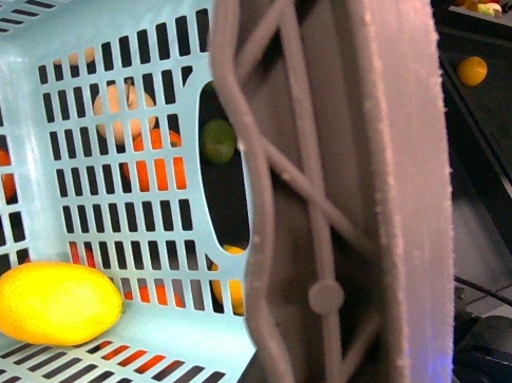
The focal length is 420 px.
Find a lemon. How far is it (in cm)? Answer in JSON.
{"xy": [44, 303], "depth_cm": 27.2}
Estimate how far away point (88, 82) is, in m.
0.279
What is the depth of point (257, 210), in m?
0.067
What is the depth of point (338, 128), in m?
0.067
